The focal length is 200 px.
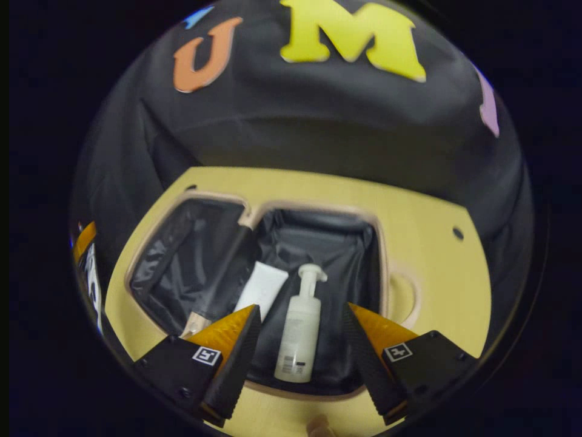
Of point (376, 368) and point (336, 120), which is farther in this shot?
point (336, 120)

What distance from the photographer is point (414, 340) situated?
67 mm

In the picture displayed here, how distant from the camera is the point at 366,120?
1.538 ft

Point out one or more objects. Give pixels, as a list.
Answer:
- tube [262, 289]
- wooden table [433, 206]
- pump bottle [300, 328]
- open suitcase [379, 255]

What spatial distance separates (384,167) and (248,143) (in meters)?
0.413

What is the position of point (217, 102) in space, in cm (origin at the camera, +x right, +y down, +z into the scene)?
(-18.8, -34.3, 40.4)

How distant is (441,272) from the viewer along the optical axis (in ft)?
1.020

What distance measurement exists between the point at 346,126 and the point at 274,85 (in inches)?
9.21

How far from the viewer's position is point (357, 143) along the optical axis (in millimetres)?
524

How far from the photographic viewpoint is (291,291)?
0.984ft

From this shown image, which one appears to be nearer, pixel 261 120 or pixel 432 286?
pixel 432 286

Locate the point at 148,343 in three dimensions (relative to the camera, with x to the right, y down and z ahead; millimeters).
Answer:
(-287, 263, 231)

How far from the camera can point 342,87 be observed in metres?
0.410

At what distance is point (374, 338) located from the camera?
8.6cm

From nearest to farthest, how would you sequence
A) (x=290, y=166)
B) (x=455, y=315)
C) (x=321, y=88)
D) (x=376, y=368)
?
(x=376, y=368) → (x=455, y=315) → (x=321, y=88) → (x=290, y=166)

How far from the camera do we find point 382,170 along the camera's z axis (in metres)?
0.570

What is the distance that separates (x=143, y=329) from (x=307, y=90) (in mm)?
730
